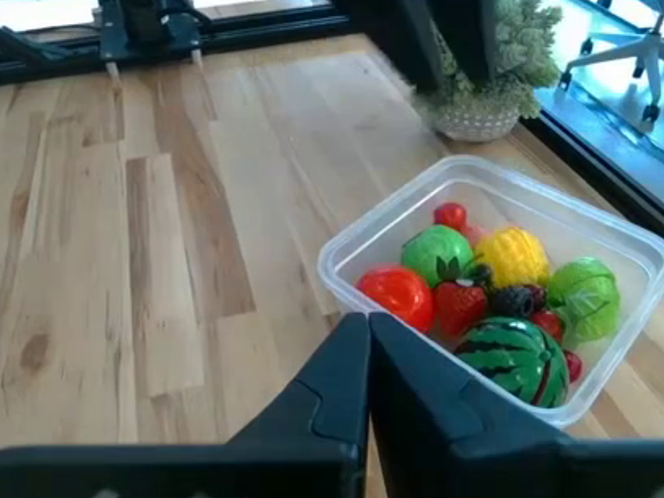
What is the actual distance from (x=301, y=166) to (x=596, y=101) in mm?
2478

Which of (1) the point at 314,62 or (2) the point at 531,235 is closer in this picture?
(2) the point at 531,235

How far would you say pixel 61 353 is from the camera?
35.6 centimetres

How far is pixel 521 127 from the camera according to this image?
560mm

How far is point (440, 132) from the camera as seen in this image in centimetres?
55.4

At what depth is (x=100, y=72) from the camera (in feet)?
2.199

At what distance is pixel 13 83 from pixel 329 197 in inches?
18.27

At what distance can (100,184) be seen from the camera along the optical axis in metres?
0.495

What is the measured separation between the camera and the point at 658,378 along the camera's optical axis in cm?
34.1

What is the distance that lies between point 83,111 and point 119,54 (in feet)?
0.346

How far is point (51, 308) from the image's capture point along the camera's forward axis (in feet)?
1.262

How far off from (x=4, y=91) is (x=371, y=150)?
46.5cm

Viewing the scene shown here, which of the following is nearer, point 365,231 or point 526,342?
point 526,342

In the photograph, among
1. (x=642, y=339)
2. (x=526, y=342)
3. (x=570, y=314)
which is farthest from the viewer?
(x=642, y=339)

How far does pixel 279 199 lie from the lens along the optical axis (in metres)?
0.476

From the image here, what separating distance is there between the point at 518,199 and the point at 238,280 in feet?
0.724

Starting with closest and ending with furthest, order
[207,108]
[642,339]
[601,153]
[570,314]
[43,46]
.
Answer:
1. [570,314]
2. [642,339]
3. [601,153]
4. [207,108]
5. [43,46]

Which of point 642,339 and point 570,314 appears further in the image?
point 642,339

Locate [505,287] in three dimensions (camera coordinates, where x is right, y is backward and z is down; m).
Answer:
(0.109, -0.337, 0.024)

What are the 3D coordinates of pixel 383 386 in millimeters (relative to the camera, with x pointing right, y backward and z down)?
(8, -87, 22)

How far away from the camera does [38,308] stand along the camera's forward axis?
38.5 centimetres

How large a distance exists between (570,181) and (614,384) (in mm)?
219

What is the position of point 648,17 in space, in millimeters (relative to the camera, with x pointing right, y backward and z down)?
(1794, -3016, -1315)
